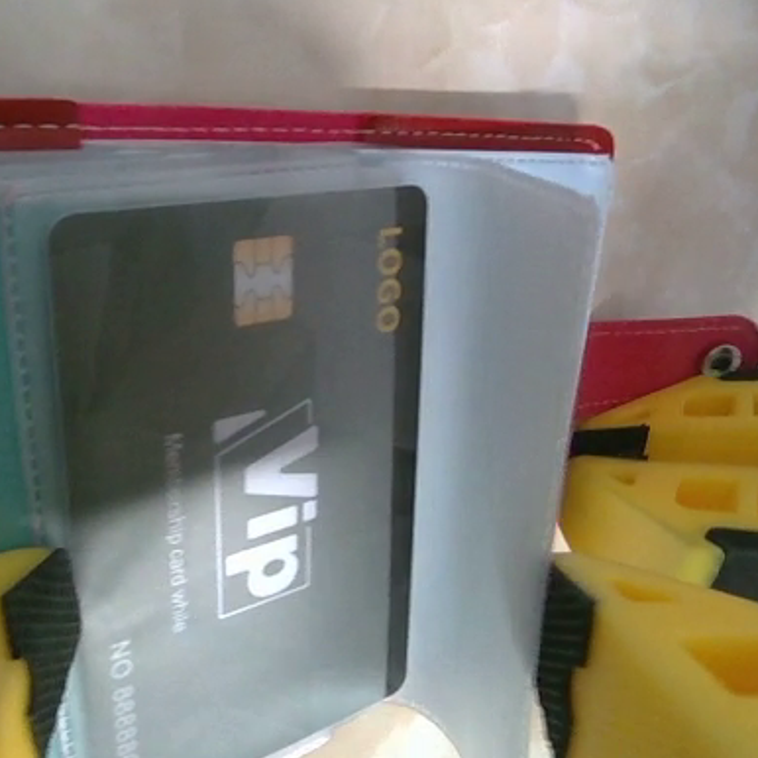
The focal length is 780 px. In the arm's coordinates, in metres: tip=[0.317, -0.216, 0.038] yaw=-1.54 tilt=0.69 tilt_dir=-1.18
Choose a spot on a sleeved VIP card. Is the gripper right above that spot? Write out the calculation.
Sleeved VIP card: at (236, 456)
Going straight down, the gripper lands at: (232, 537)
Error right in the image ≈ 0.000 m
Error up in the image ≈ 0.012 m
Image right, in the arm's axes = (cos(yaw), sin(yaw)) = (cos(-1.54), sin(-1.54)) = (0.031, -1.000)
Image up, in the arm's axes = (-sin(yaw), cos(yaw)) = (1.000, 0.031)
Move = error right * image right + error up * image up = 0.000 * (0.031, -1.000) + 0.012 * (1.000, 0.031) = (0.012, 0.000) m
Target = tip + move = (0.317, -0.216) + (0.012, 0.000) = (0.329, -0.216) m
Distance to move = sqrt(0.012^2 + 0.000^2) = 0.012 m
Lined up (within 0.02 m)? 0.012 < 0.02, so yes
